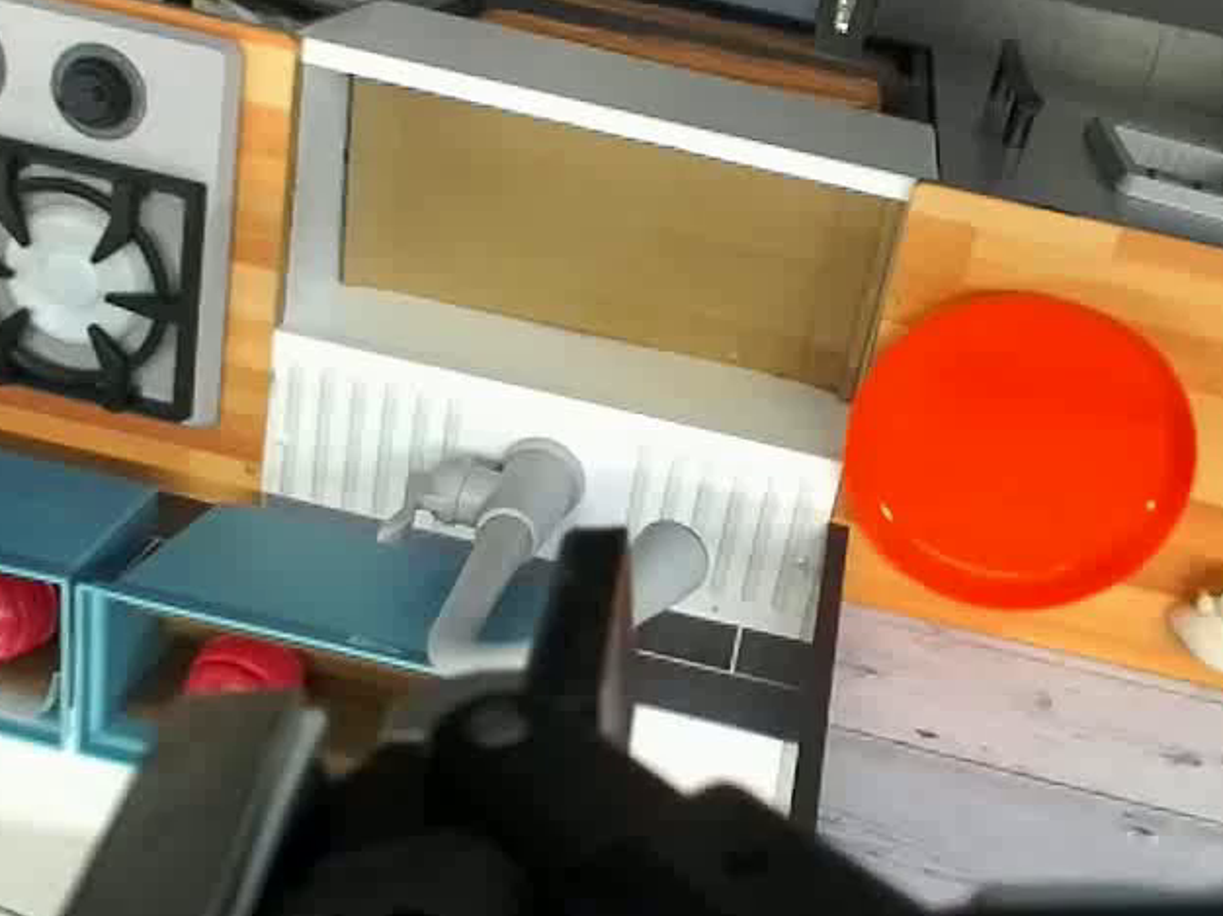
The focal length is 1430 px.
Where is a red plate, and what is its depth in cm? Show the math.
Pixel: (1022, 411)
Opposite edges: (846, 451), (1194, 451)
Span in the image = 1194 - 846 = 348 px
True span ~ 17.7 cm
Distance = focal length * true span / span in the image = 1430 * 17.7 / 348 = 72.7 cm
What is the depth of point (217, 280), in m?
0.778
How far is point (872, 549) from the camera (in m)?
0.792
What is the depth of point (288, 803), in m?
0.103
